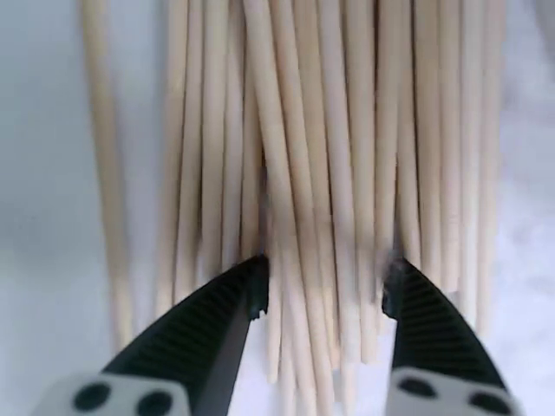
### Where in the image can you see any chopsticks?
(338, 130)

### Tell me how far into the scene the spot at pixel (287, 58) sits, measured from the camera. [inches] Tell me briefly.
4.6 inches from the camera.

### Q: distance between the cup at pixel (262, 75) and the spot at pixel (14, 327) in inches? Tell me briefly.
I can't find the cup in this picture.

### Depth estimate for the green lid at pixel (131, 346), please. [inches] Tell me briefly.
I don't see any green lid in this image.

